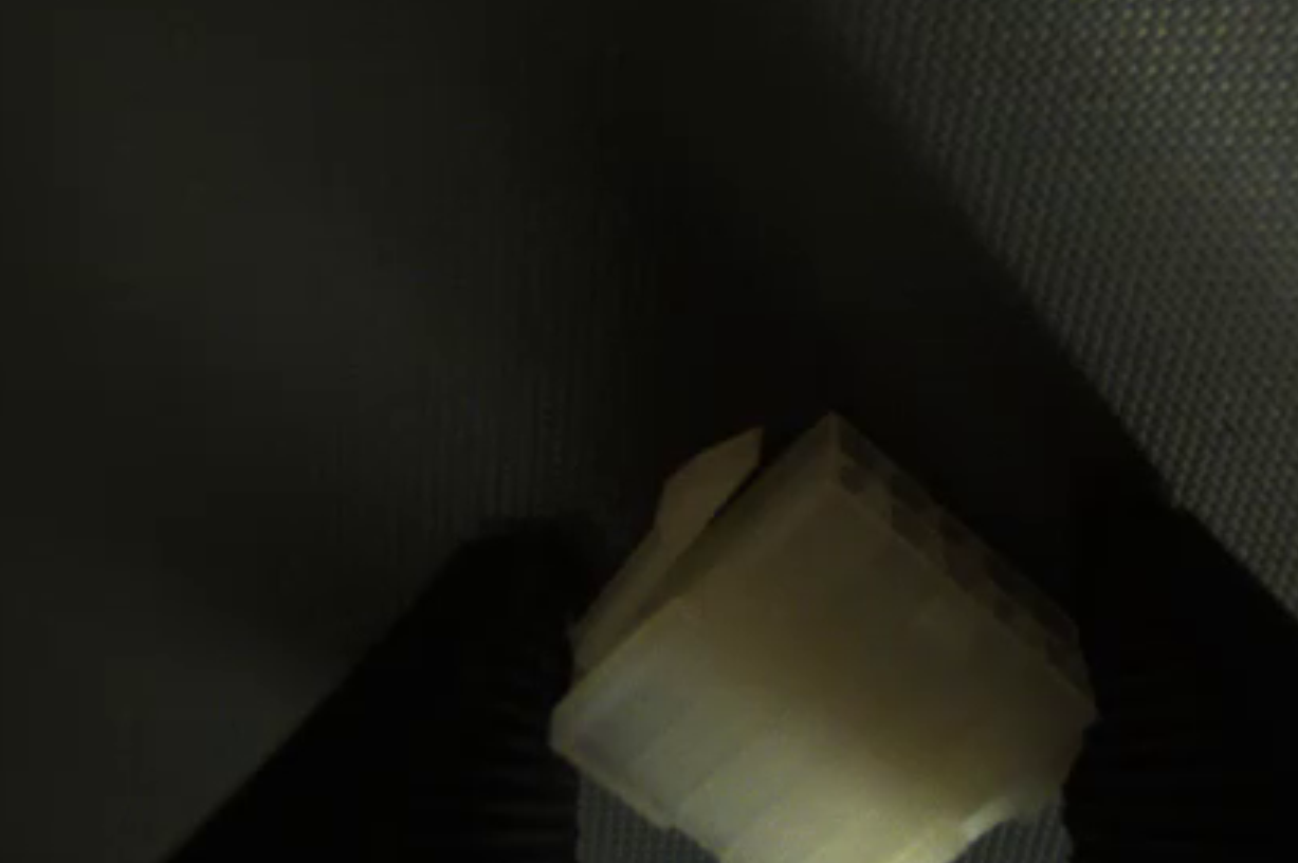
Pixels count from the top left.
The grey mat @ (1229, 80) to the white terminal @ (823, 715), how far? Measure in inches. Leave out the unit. 1.8
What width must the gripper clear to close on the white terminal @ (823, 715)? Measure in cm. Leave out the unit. 2.8
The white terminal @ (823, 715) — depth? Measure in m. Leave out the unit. 0.117
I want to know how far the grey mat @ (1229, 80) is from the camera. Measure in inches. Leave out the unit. 4.6
